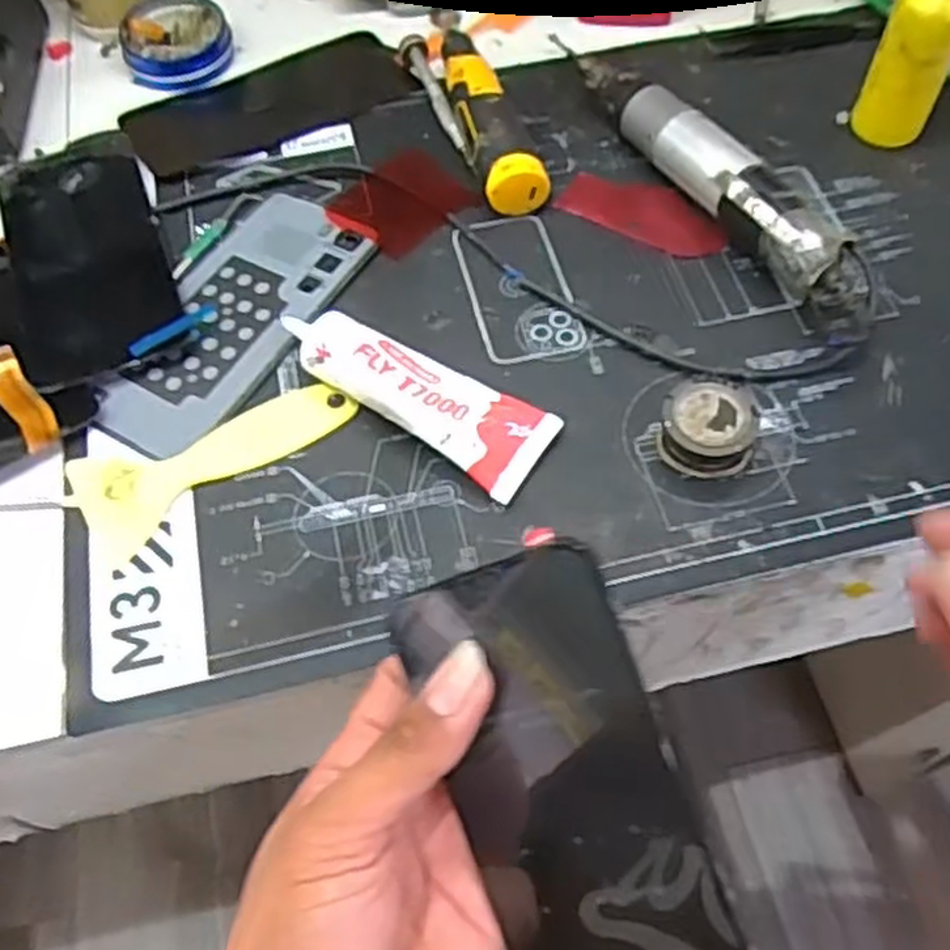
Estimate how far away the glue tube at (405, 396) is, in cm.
39.4
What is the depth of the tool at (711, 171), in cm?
44.9
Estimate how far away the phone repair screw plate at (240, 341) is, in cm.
42.8
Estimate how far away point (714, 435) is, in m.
0.368
